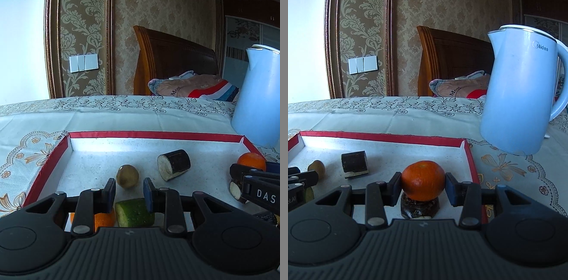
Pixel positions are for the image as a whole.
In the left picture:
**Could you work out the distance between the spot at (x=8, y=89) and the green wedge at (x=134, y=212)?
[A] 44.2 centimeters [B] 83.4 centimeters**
B

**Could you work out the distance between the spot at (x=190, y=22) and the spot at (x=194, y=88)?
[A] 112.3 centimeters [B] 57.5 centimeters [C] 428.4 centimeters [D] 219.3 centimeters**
A

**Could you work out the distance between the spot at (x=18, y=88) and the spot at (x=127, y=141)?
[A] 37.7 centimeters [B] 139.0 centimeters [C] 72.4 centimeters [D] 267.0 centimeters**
C

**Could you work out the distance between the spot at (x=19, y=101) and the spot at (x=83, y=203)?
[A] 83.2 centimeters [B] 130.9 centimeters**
A

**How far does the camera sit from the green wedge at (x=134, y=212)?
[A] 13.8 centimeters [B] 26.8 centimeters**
A

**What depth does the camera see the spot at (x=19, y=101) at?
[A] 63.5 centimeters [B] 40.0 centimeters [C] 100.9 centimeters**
A

